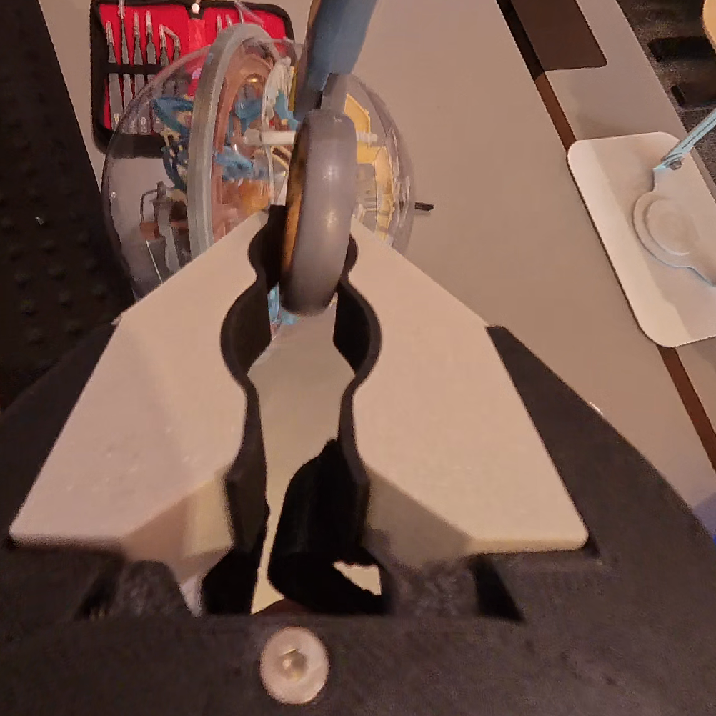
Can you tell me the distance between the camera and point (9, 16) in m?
0.410

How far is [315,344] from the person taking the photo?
465 mm

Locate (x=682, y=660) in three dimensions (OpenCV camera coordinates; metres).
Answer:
(0.029, 0.027, 0.062)

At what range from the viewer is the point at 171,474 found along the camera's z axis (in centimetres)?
7.1

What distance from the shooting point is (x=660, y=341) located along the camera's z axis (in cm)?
57.8

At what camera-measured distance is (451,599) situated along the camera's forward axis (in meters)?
0.063

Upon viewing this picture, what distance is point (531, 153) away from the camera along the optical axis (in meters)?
0.585

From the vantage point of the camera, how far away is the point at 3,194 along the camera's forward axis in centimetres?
37.9

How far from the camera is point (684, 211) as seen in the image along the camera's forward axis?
621 mm

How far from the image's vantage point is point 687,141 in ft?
1.896
